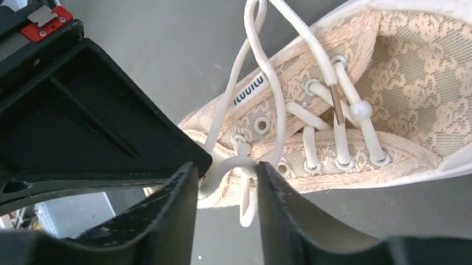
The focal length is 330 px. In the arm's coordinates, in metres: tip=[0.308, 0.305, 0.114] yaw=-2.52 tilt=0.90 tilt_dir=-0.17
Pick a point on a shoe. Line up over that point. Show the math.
Shoe: at (385, 95)
Spot straight below the gripper: (264, 152)
Offset right in the picture ~ 0.046 m
Offset up in the picture ~ 0.031 m
Picture right, in the arm's axes = (cos(yaw), sin(yaw)) = (cos(-2.52), sin(-2.52)) = (-0.813, -0.582)
Picture up, in the arm's axes = (-sin(yaw), cos(yaw)) = (0.582, -0.813)
Move = offset right * picture right + offset up * picture up = 0.046 * (-0.813, -0.582) + 0.031 * (0.582, -0.813) = (-0.019, -0.052) m
Goal = tip + move = (0.308, 0.305) + (-0.019, -0.052) = (0.289, 0.253) m
Length of the move = sqrt((-0.019)**2 + (-0.052)**2) = 0.055 m
Lined up before moving (within 0.02 m)? 0.055 >= 0.02, so no
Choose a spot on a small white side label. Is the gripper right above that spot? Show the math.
Small white side label: at (258, 83)
Spot straight below the gripper: (264, 152)
Offset right in the picture ~ -0.013 m
Offset up in the picture ~ 0.033 m
Picture right, in the arm's axes = (cos(yaw), sin(yaw)) = (cos(-2.52), sin(-2.52)) = (-0.813, -0.582)
Picture up, in the arm's axes = (-sin(yaw), cos(yaw)) = (0.582, -0.813)
Move = offset right * picture right + offset up * picture up = -0.013 * (-0.813, -0.582) + 0.033 * (0.582, -0.813) = (0.030, -0.019) m
Goal = tip + move = (0.308, 0.305) + (0.030, -0.019) = (0.338, 0.286) m
Length of the move = sqrt(0.030**2 + (-0.019)**2) = 0.036 m
Lined up (within 0.02 m)? 0.036 >= 0.02, so no
